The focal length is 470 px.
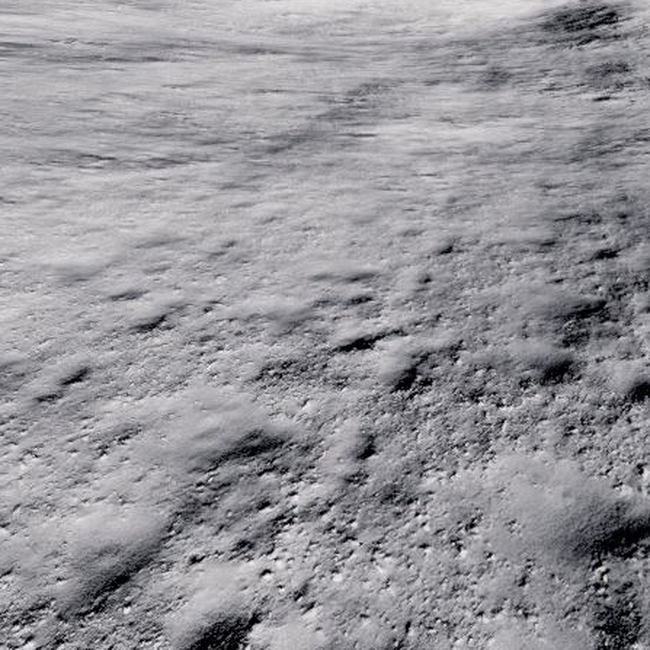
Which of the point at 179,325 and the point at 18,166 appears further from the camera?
the point at 18,166

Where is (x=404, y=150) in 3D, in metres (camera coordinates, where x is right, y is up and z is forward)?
(2.70, 5.81, 15.02)

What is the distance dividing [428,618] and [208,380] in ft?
13.3

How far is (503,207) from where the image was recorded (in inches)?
442

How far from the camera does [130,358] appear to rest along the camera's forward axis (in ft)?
23.4

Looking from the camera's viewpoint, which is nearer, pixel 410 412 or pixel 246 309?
pixel 410 412

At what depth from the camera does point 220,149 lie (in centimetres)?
1462

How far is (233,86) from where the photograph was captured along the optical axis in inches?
848

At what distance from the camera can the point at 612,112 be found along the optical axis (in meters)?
18.3

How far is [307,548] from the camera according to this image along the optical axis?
15.6 feet

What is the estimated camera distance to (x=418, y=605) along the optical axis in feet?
13.8

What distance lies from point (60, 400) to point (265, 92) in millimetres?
18582

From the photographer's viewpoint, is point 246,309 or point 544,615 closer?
point 544,615

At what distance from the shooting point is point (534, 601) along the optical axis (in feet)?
13.4

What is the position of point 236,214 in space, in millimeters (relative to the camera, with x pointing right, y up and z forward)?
(-2001, 2593, 11067)

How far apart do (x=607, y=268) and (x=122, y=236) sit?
985cm

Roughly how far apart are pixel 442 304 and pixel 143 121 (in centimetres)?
1332

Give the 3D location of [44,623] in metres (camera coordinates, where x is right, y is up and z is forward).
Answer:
(-2.35, -2.53, 4.41)

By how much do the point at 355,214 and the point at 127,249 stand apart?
496 cm

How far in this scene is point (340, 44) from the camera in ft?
129

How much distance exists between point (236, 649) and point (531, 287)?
7.02m

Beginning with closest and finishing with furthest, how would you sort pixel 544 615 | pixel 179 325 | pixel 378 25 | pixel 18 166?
pixel 544 615
pixel 179 325
pixel 18 166
pixel 378 25

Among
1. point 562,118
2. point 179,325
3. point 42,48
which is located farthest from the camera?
point 42,48
